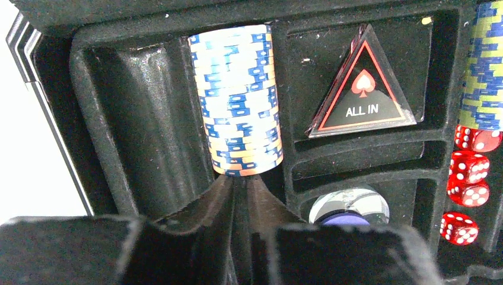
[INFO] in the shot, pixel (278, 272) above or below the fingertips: below
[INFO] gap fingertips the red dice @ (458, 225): 17.0 centimeters
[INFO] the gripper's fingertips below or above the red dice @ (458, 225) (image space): above
